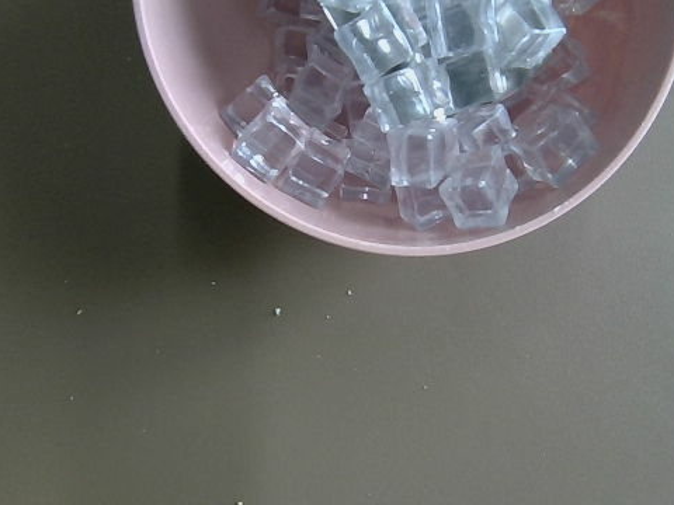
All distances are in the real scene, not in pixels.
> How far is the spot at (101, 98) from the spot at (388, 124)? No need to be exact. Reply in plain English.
About 0.16 m.
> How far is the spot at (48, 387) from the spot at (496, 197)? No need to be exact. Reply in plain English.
About 0.24 m.
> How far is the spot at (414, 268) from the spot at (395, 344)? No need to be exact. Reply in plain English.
About 0.04 m.
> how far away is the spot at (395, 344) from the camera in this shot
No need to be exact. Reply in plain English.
It's roughly 0.33 m from the lens.
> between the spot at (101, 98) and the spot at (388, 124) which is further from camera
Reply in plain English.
The spot at (101, 98) is further away.
